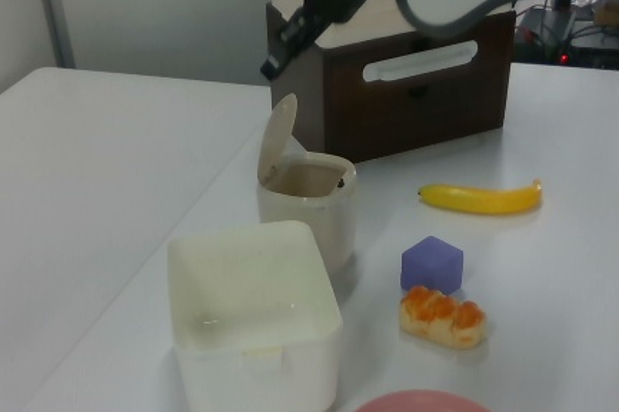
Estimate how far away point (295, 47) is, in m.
1.08
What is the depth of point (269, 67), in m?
1.12
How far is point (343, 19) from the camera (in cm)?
103.2
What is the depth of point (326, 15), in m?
1.02
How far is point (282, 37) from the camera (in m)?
1.03
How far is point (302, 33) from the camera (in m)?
1.05
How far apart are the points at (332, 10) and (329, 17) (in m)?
0.01
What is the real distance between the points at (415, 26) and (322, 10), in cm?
15.3
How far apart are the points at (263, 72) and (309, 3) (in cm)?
12.9
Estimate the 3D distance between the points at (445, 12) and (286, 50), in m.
0.24
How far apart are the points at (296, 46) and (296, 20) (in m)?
0.04
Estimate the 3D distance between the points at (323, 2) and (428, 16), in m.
0.18
